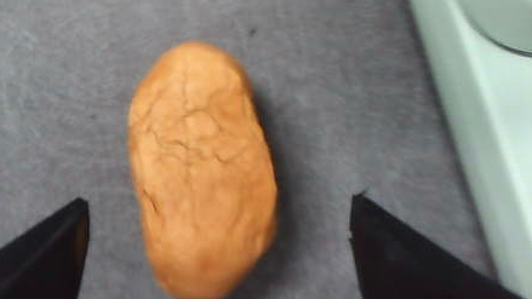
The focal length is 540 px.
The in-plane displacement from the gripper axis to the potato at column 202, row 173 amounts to 0.3 inches left and 0.9 inches down.
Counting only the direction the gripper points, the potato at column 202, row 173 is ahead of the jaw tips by 2.2 inches.
